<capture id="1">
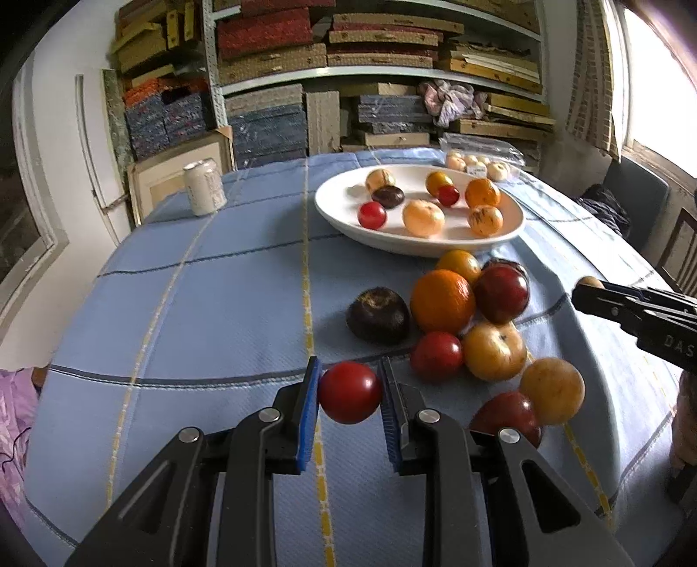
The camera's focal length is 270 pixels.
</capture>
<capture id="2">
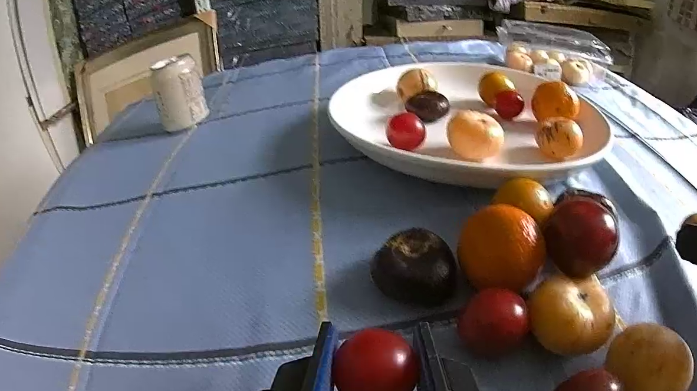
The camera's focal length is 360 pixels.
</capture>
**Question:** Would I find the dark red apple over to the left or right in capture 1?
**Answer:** Right

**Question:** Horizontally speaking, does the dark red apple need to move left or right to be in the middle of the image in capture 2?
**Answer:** Left

